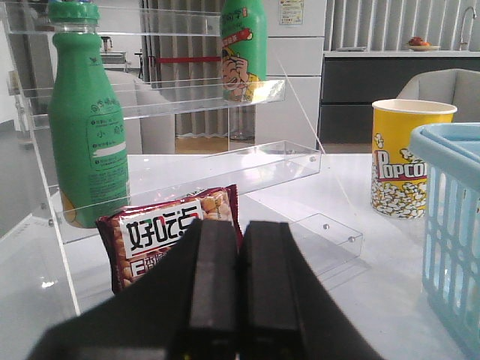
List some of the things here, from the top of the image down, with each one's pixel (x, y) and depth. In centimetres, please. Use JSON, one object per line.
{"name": "green bottle", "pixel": [244, 22], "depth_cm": 48.4}
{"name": "beige chair", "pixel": [460, 88], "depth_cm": 161.5}
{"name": "green bottle", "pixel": [85, 114], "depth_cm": 32.6}
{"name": "yellow popcorn bucket", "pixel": [399, 181], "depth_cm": 57.7}
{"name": "dark red snack bag", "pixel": [135, 239], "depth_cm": 32.7}
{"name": "light blue plastic basket", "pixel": [451, 276], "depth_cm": 35.1}

